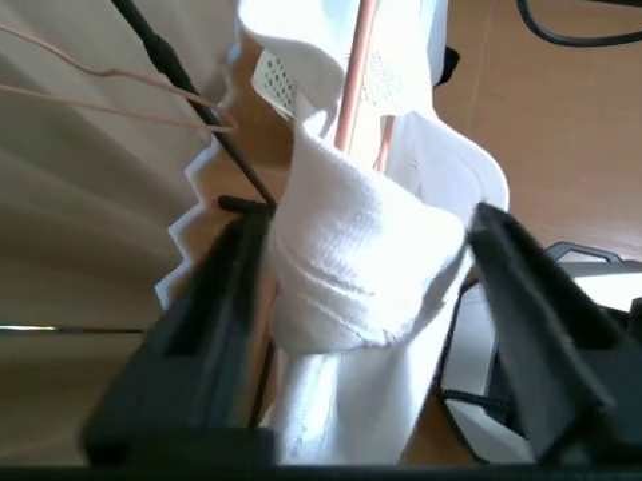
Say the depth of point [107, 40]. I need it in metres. roughly 0.927 m
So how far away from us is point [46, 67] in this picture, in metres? roughly 0.788 m
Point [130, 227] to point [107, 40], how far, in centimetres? roughly 45.0 cm
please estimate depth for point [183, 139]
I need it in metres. roughly 1.316 m
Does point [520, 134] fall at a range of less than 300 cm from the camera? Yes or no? yes
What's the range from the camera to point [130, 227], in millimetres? roughly 1147 mm
